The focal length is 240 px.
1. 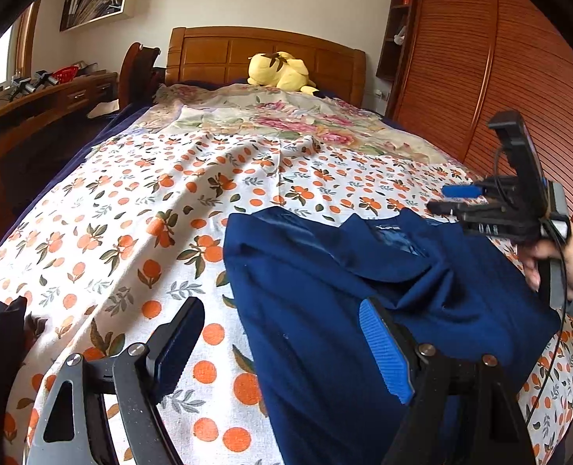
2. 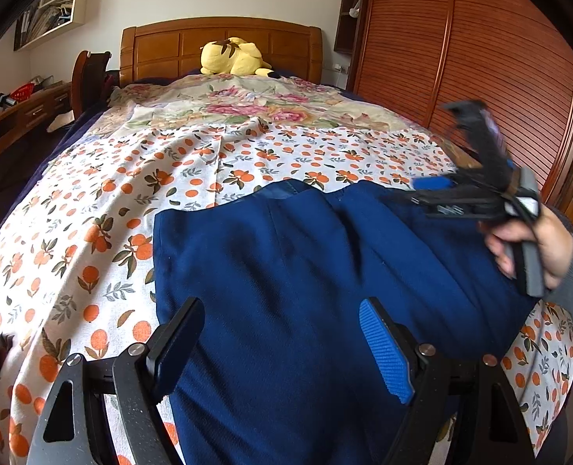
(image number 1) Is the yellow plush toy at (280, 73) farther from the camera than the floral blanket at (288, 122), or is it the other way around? yellow plush toy
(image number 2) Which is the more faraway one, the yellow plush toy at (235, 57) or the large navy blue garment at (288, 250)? yellow plush toy
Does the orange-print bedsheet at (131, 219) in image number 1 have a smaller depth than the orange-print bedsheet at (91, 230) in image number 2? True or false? false
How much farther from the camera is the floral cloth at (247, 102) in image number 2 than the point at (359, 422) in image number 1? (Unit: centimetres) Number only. 79.0
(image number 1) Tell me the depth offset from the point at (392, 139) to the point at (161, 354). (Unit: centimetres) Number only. -86.4
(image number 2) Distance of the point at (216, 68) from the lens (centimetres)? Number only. 116.4
